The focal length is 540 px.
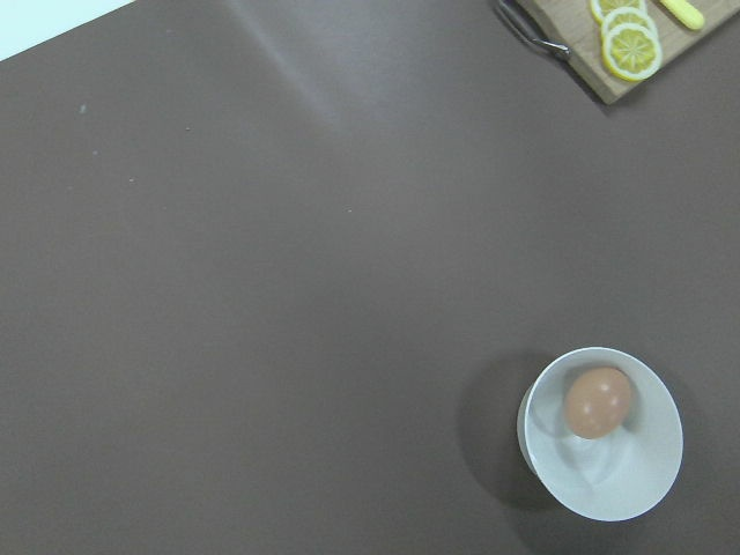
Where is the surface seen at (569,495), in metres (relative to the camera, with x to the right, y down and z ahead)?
(0.148, 0.160, 0.401)

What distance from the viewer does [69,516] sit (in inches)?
14.84

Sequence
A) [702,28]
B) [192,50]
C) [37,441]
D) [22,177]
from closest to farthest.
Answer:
[37,441] < [22,177] < [192,50] < [702,28]

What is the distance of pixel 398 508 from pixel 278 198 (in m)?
0.264

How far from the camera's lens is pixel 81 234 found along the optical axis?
16.89 inches

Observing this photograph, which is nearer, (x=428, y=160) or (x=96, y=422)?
(x=96, y=422)

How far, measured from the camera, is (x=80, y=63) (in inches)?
18.40

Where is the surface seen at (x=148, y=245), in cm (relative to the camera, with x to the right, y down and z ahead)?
(-17.8, -2.8, 43.2)

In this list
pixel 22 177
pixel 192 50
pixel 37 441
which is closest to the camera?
pixel 37 441

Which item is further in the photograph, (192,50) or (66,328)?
(192,50)

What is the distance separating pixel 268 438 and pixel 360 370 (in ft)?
0.281

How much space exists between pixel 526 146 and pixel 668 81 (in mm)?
171

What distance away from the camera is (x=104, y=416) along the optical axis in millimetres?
396

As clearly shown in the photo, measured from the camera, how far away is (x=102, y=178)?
0.443 m

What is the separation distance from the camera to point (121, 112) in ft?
1.507

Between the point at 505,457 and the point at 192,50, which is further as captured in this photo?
the point at 192,50

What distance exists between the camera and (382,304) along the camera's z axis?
440 mm

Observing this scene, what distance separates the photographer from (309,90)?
48.3cm

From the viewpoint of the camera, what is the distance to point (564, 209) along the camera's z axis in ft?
1.574

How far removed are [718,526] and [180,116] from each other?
55.4 centimetres

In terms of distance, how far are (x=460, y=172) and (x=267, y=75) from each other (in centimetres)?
19.4

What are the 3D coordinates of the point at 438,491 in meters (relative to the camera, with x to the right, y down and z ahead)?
(0.052, 0.160, 0.407)

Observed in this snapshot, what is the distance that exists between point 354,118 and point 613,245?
0.256 m
